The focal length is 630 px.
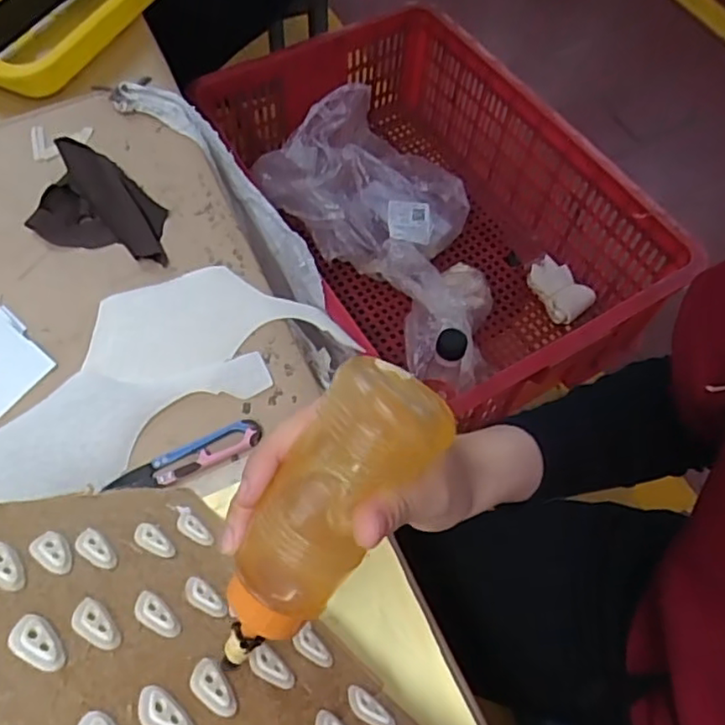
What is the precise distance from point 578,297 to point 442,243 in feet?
0.684

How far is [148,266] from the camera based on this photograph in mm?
458

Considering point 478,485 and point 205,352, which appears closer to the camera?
point 478,485

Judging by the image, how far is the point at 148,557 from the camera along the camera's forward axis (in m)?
0.304

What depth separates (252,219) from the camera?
0.626 metres

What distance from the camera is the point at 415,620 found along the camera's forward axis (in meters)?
0.350

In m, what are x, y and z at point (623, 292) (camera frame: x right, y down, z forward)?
(0.351, -0.094, 0.864)

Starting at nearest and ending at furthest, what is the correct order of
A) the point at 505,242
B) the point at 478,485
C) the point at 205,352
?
the point at 478,485 < the point at 205,352 < the point at 505,242

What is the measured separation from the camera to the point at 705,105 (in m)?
1.646

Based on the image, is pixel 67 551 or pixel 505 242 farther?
pixel 505 242

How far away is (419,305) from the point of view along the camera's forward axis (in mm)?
854

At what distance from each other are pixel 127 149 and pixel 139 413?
0.242m

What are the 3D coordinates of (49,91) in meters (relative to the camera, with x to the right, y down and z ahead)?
(-0.297, -0.257, 0.591)

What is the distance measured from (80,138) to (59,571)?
1.258 feet

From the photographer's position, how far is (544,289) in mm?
903

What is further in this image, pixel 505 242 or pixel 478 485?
pixel 505 242

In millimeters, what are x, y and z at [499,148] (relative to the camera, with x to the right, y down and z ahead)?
(207, -325, 967)

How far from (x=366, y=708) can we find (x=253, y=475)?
125 mm

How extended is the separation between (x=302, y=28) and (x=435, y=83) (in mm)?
292

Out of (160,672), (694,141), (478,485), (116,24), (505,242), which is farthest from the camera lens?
(694,141)

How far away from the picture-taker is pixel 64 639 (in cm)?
23.6

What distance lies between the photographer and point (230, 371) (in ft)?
1.376

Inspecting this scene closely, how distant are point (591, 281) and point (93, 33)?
2.286 feet
